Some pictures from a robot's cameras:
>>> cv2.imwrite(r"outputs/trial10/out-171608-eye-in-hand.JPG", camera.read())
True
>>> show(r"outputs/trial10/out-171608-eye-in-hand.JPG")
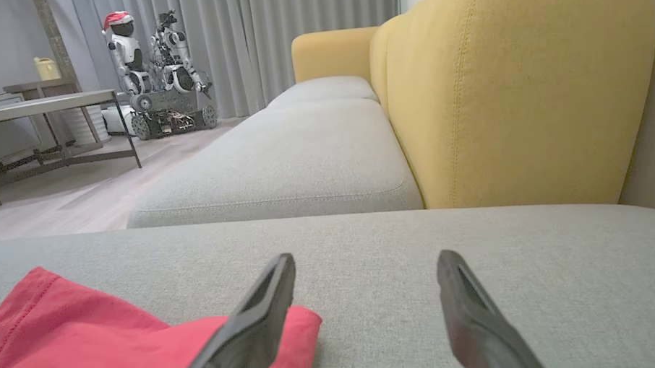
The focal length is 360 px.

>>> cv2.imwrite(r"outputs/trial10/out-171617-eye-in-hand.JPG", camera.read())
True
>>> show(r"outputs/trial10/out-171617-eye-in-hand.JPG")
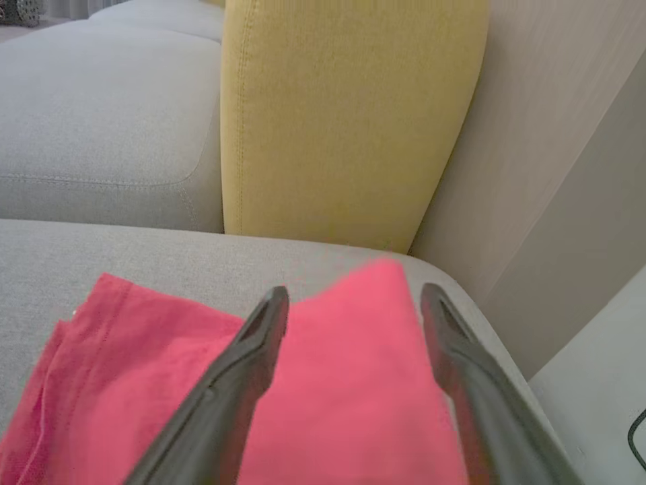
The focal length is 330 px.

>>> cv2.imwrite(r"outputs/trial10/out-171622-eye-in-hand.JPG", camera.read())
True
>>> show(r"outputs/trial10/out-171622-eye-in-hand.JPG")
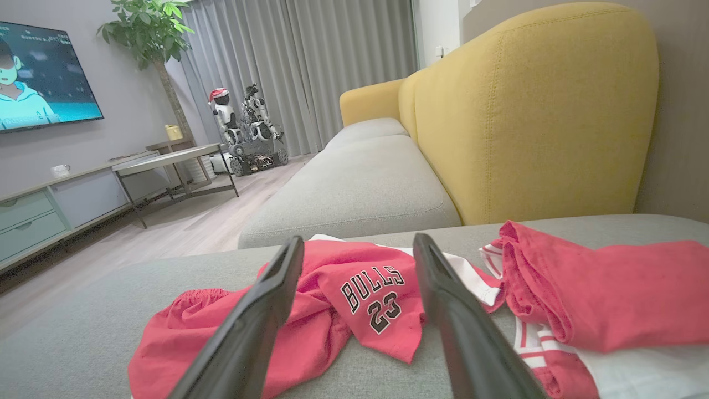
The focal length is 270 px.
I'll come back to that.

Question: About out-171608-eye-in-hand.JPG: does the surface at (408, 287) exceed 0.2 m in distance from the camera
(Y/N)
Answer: Y

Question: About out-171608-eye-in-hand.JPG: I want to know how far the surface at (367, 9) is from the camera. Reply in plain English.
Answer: That's 3.53 m.

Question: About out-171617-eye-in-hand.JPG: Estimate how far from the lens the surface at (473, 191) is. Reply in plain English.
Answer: 0.44 m.

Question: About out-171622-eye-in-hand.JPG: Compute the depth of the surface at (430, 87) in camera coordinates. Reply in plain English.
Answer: It's roughly 0.95 m from the lens.

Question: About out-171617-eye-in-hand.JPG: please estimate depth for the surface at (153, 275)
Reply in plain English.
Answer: Roughly 0.28 m from the viewpoint.

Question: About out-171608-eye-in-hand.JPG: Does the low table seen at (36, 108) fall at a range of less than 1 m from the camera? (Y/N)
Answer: N

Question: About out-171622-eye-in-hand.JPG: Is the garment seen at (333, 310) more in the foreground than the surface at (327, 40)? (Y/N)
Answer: Y

